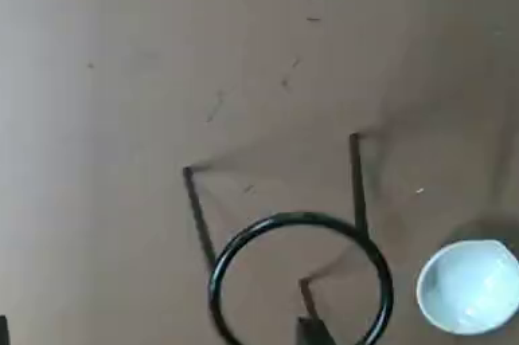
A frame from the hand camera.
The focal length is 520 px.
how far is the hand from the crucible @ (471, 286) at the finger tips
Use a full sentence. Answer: The distance separating the crucible @ (471, 286) from the fingertips is 10.7 inches.
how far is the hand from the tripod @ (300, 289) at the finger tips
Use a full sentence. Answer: The distance separating the tripod @ (300, 289) from the fingertips is 9.1 inches.
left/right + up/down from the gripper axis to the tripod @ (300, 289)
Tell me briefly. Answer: Shift 3.5 inches right and 2.8 inches down.
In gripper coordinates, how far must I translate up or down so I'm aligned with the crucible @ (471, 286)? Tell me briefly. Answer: You'd move 2.4 inches down.
